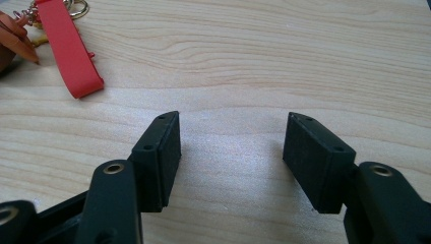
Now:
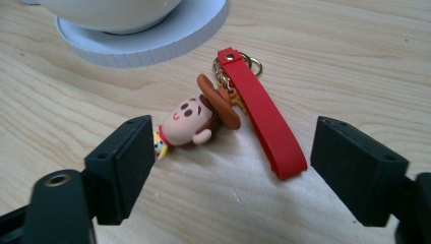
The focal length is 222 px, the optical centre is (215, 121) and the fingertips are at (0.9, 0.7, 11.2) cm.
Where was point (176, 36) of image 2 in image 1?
out of view
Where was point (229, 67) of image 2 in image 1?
[42, 6]
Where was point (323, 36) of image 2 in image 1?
out of view
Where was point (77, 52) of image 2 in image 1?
out of view
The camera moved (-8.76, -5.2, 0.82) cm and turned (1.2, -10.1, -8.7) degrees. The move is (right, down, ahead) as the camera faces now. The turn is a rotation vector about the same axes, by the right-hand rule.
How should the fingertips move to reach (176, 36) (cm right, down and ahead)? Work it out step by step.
Match in image 1: out of view, so can't triangulate
Depth by eye: about 17.9 cm
Right of the camera: about -3.1 cm
Down from the camera: about -7.0 cm
From the fingertips = (right, down, depth) - fingertips = (-3.1, -7.0, 17.9) - (0.9, 0.7, 11.2) = (-4.0, -7.7, 6.7) cm
Between the fingers? no
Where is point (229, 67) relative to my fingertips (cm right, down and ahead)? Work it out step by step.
Match in image 1: (42, 6)
Lens distortion: small
With the camera's turn undone = (42, 6) rotated by (-1.2, 10.1, 8.7) degrees = (115, 4)
Disparity in x = 115 - 229 = -114 px
Pixels from centre = 115 - 215 = -100 px
Depth = (focal length * move right - pixels from centre * move ahead) / disparity = (222 * (-8.76) - (-100) * 0.82) / (-114) = (-1944.72 - (-82)) / (-114) = -1862.72 / (-114) = 16.3 cm
Right of the camera = (x - centre x) * depth / focal length = (229 - 215) * 16.3 / 222 = 1.0 cm
Down from the camera = (y - centre y) * depth / focal length = (67 - 121) * 16.3 / 222 = -4.0 cm
From the fingertips = (right, down, depth) - fingertips = (1.0, -4.0, 16.3) - (0.9, 0.7, 11.2) = (0.1, -4.7, 5.1) cm
Between the fingers? no
